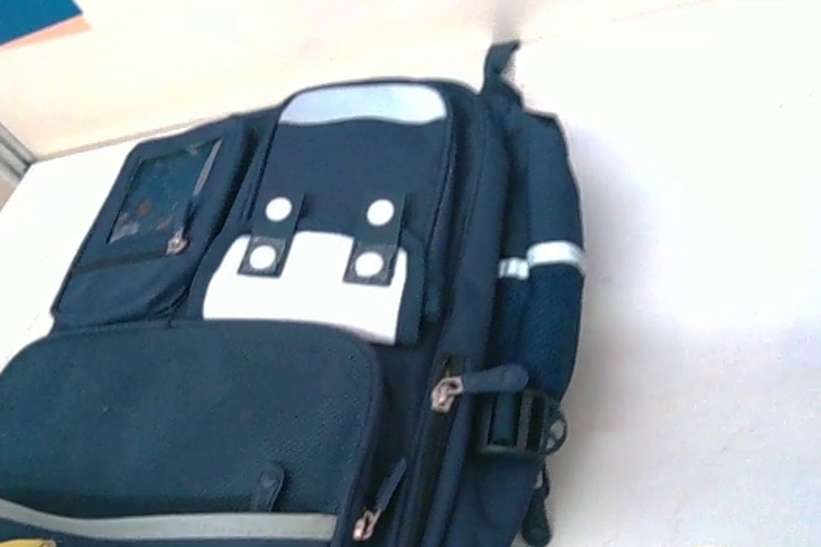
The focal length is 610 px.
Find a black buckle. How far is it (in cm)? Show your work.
Pixel: (521, 424)
Edge pixels: (521, 391), (521, 457)
Apparent span = 457 - 391 = 66 px
True span: about 2.9 cm
Depth = focal length * true span / apparent span = 610 * 2.9 / 66 = 26.8 cm
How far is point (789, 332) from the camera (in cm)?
30.1
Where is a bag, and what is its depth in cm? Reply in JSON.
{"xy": [282, 424], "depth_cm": 27.9}
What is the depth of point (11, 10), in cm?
63.9
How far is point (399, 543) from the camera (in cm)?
24.6
